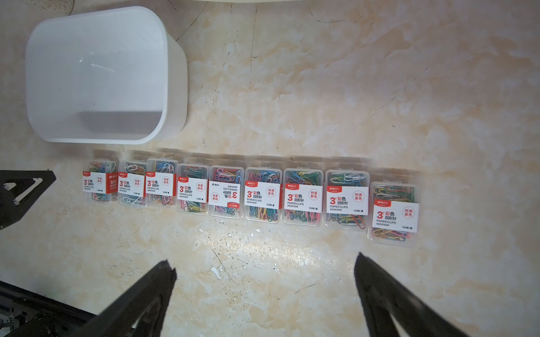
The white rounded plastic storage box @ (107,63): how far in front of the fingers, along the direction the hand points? About 29.9 cm.
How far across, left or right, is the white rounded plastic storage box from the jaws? 27.4 cm to the left.
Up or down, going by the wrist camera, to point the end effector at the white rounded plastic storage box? Up.
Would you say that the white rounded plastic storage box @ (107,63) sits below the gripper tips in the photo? No.
